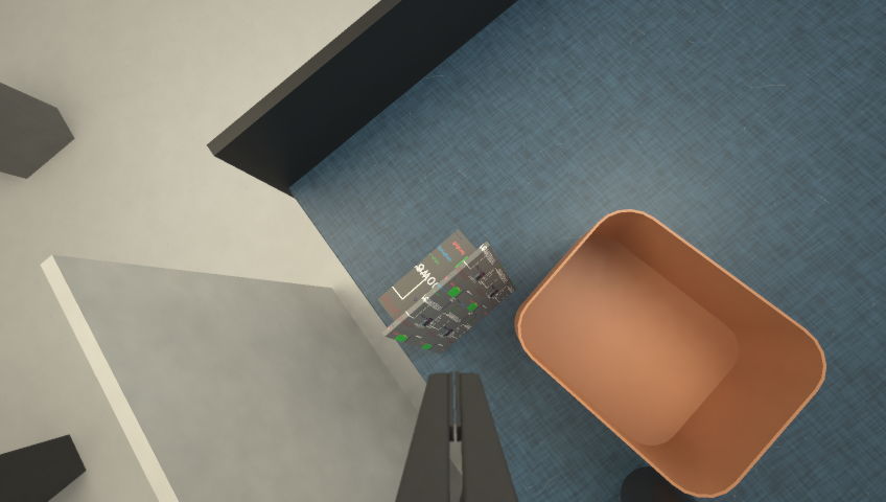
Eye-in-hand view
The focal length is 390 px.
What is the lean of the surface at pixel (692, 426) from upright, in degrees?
0
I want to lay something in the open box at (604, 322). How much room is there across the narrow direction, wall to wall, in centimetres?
20.1
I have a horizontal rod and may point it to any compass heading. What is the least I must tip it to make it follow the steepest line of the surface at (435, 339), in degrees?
74
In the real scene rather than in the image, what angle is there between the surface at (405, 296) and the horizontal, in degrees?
0
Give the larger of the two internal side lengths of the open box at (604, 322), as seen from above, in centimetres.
25.8
